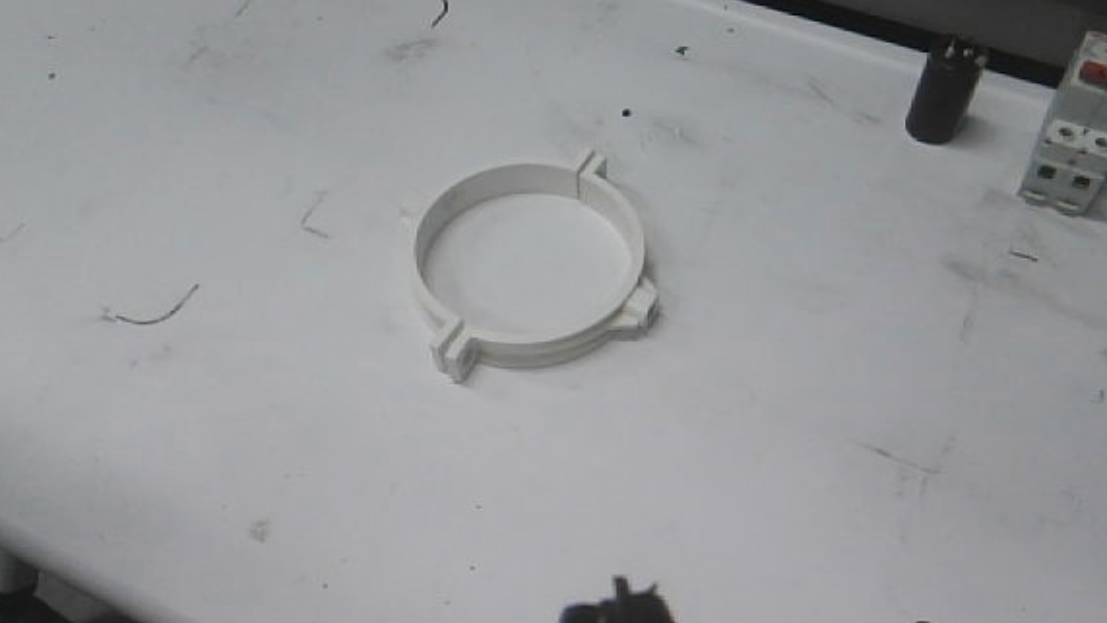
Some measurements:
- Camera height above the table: 38.3 centimetres
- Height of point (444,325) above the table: 1.7 centimetres
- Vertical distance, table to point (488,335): 1.8 centimetres
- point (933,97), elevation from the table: 2.8 centimetres
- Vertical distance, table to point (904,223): 0.0 centimetres
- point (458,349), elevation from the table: 1.8 centimetres
